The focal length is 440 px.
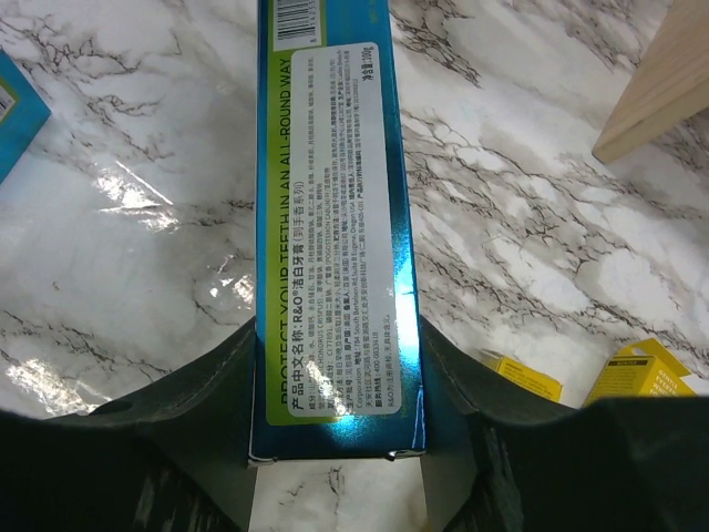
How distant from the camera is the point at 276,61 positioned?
5.72 inches

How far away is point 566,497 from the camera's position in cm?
4.1

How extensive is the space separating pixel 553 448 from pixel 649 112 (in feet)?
0.967

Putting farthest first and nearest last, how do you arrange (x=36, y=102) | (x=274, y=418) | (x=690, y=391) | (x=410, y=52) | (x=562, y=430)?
(x=410, y=52)
(x=690, y=391)
(x=36, y=102)
(x=274, y=418)
(x=562, y=430)

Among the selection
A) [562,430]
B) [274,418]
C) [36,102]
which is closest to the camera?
[562,430]

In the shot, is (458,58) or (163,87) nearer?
(163,87)

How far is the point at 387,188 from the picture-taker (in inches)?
5.05

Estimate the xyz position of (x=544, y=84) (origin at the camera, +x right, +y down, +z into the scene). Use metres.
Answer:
(0.135, -0.133, 0.312)

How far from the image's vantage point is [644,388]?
23.0cm

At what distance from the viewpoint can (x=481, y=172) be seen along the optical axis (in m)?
0.281

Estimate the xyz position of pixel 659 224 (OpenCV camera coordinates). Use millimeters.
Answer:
(216, -31, 307)

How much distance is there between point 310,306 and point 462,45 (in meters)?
0.262

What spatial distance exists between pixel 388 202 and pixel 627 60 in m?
0.327

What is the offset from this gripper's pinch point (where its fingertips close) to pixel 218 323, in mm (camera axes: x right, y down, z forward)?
(-65, 8, 73)

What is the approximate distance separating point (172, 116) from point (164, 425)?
22.2 cm

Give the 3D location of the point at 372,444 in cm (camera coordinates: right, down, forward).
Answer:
(0.4, 4.4, 10.9)

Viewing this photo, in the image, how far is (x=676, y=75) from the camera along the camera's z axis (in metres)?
0.264

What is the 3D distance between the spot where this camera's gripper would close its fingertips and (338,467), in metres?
0.107

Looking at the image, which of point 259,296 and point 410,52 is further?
point 410,52

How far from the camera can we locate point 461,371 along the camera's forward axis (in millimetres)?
92

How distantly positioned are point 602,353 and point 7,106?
0.348 meters

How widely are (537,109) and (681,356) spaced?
19.3 centimetres

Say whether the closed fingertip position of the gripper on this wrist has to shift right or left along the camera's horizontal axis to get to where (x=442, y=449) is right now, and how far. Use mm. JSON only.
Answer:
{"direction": "right", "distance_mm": 23}

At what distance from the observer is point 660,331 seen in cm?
28.5

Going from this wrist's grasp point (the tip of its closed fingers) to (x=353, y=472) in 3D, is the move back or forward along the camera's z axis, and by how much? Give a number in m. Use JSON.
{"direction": "forward", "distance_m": 0.072}

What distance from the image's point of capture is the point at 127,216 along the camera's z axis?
224 mm

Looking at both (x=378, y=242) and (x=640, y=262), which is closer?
(x=378, y=242)
